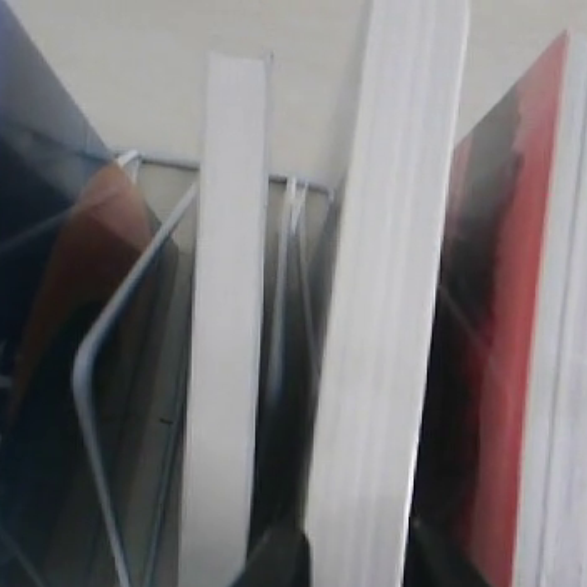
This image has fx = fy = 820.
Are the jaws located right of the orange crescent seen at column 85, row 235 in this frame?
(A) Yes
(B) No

(A)

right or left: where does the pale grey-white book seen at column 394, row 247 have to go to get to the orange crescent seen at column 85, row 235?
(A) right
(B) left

(B)

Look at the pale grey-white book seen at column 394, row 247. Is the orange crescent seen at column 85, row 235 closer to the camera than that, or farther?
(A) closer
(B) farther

(B)

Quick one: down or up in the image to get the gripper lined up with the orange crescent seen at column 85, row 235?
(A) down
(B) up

(B)

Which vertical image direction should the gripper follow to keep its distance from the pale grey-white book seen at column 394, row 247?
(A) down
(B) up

(A)

